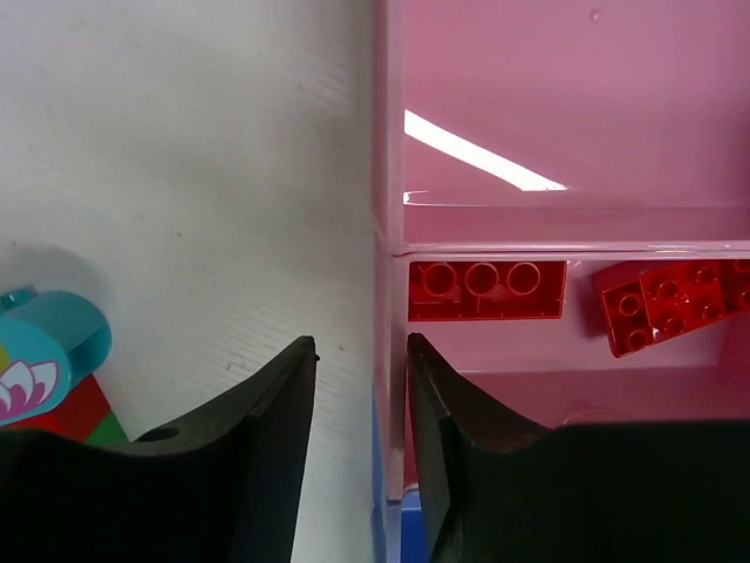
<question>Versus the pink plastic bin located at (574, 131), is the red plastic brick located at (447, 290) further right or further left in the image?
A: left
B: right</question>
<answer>A: left</answer>
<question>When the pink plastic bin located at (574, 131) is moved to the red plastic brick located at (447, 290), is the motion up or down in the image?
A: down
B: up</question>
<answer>A: down</answer>
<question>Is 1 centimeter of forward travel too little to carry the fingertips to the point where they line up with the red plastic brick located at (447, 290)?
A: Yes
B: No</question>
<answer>A: Yes</answer>
